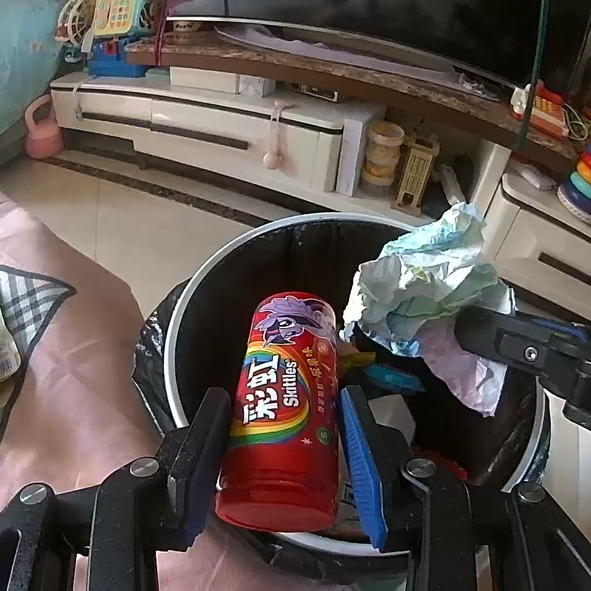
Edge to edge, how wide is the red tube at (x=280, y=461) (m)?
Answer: 0.031 m
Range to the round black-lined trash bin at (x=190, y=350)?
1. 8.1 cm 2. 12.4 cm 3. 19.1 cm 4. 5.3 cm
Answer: 3.
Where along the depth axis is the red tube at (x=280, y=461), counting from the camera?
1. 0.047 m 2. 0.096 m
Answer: 2.
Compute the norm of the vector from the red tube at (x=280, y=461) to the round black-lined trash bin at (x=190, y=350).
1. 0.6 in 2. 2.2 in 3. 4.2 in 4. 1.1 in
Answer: 3.
